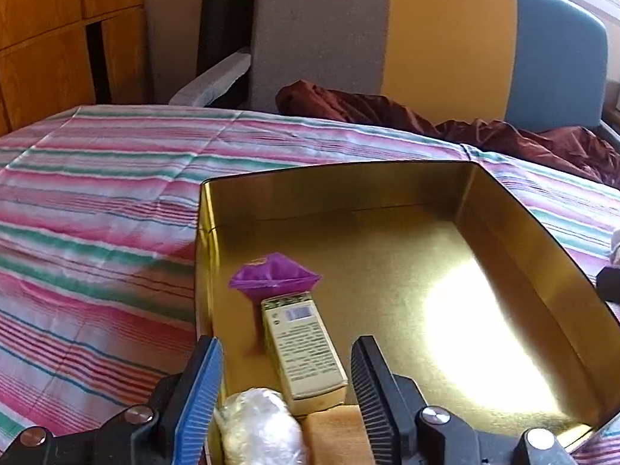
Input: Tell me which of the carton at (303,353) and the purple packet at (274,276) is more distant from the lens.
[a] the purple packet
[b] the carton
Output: [a]
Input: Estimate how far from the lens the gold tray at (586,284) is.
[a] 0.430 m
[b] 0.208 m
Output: [b]
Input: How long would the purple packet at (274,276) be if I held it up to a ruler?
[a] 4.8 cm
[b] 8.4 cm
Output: [a]
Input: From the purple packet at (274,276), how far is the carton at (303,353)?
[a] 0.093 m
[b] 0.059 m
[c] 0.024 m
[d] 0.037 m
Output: [b]
